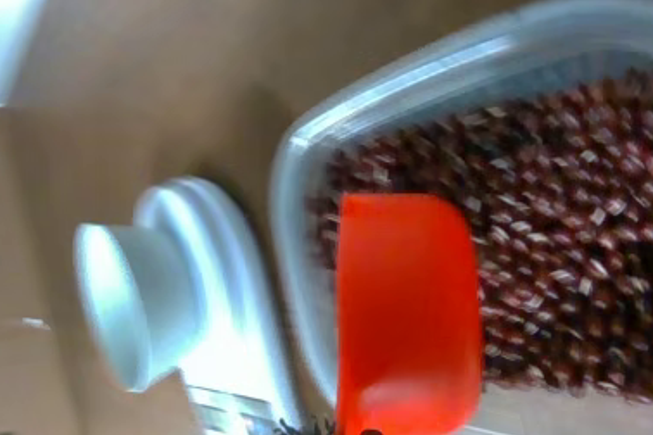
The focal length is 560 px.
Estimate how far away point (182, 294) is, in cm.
36.8
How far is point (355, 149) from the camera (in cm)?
19.8
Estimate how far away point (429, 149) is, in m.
0.185
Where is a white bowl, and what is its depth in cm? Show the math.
Position in the image: (137, 285)
Edges: (124, 226), (158, 380)
Size in the image = √((158 − 124)² + (380 − 226)²) = 158 px
Physical size ≈ 10.4 cm
Depth = focal length × physical size ÷ size in the image = 560 × 10.4 ÷ 158 = 36.9 cm
